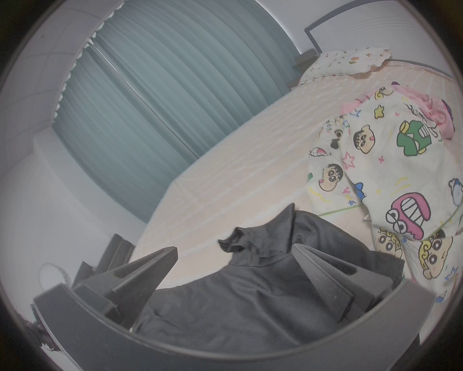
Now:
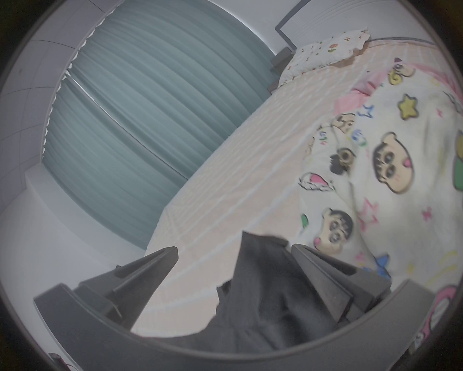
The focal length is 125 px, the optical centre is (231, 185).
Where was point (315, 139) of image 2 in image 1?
[323, 128]
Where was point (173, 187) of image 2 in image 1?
[183, 163]
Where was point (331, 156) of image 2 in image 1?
[332, 139]
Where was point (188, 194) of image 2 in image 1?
[203, 168]
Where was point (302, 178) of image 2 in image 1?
[312, 150]
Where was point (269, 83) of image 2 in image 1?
[290, 80]
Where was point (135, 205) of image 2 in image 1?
[142, 177]
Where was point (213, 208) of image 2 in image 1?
[233, 175]
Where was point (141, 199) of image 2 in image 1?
[149, 171]
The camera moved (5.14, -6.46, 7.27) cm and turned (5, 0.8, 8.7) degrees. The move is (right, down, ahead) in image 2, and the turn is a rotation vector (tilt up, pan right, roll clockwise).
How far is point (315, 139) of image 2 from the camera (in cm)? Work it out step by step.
Same point in image 1: (323, 128)
Lens distortion: too large to triangulate
Depth: about 17.0 cm
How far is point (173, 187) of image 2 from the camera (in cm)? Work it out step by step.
Same point in image 1: (183, 163)
Lens distortion: small
Without the rotation = (183, 163) rotated by (-5, -0.8, -8.7) degrees = (179, 182)
Shift in x = 179 - 173 = 6 px, too small to triangulate
Depth: about 140.4 cm
